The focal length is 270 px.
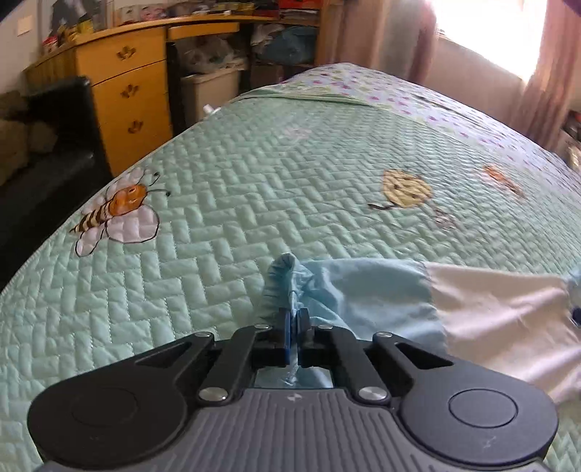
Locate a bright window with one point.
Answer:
(490, 36)

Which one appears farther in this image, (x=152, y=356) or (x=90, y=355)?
(x=90, y=355)

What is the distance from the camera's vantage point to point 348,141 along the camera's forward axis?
0.409 m

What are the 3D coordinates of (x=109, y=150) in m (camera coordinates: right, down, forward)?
(-0.687, -0.372, 0.785)

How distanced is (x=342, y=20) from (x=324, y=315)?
7.077ft

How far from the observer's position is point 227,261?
0.220 metres

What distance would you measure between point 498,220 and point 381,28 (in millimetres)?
1868

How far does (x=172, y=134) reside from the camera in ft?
3.590

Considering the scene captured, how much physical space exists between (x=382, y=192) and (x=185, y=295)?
253mm

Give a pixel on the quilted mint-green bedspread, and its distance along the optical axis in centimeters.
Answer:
(254, 181), 29.8 centimeters

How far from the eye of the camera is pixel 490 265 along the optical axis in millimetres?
257

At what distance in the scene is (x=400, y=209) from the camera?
30.0cm

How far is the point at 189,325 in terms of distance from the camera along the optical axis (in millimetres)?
177

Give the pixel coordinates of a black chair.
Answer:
[61, 120]

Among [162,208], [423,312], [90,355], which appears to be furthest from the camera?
[162,208]

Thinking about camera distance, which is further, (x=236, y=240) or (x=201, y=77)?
(x=201, y=77)

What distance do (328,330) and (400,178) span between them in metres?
0.315

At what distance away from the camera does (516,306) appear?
0.218 metres

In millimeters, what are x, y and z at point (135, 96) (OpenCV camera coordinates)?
(-605, -586, 779)

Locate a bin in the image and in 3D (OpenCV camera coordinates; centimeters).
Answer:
(210, 90), at (-51.4, -98.8, 141.4)

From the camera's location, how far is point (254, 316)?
0.616 feet
